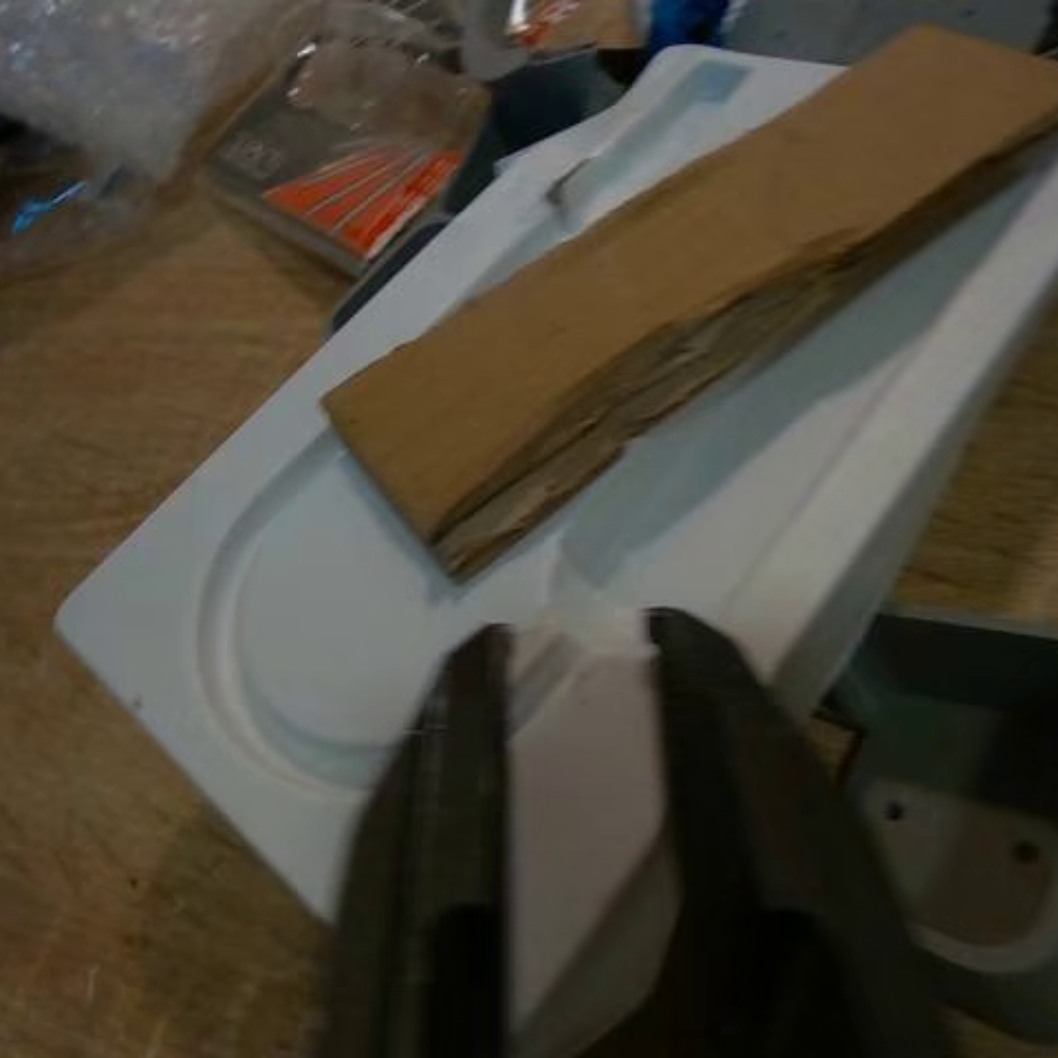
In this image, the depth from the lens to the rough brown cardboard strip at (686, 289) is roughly 0.151 m.
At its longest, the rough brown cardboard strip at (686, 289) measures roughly 0.138 m.
